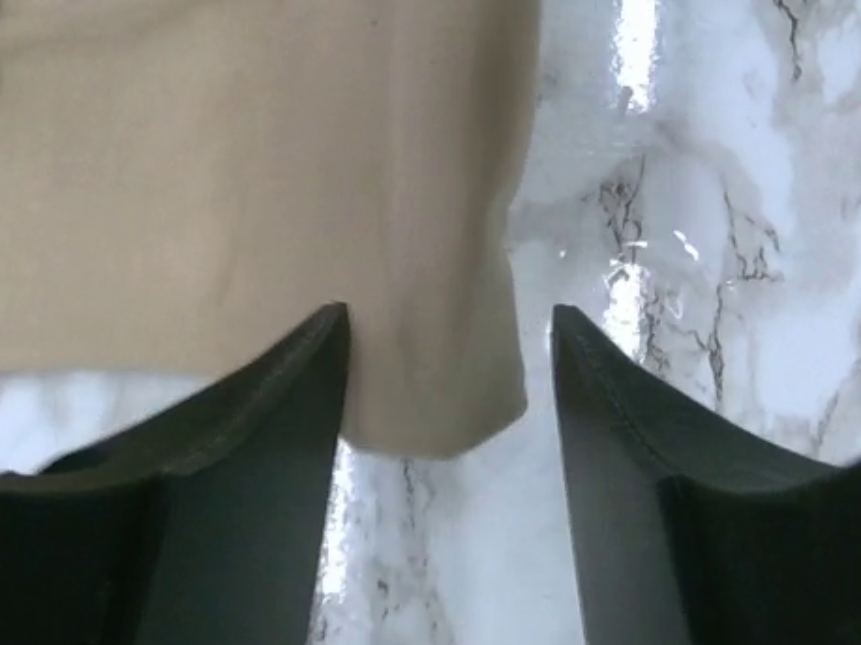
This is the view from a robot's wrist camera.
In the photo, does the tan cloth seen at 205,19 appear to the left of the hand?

Yes.

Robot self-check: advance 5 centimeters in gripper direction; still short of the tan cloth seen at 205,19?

Yes.

